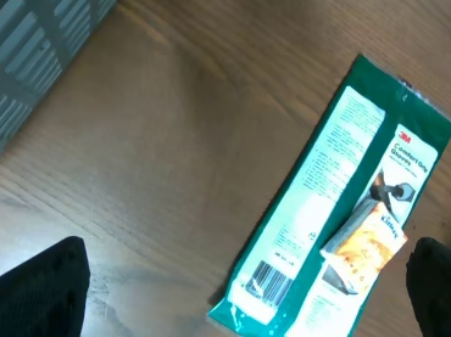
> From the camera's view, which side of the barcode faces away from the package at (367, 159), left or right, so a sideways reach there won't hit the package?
left
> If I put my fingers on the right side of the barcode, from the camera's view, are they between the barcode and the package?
yes
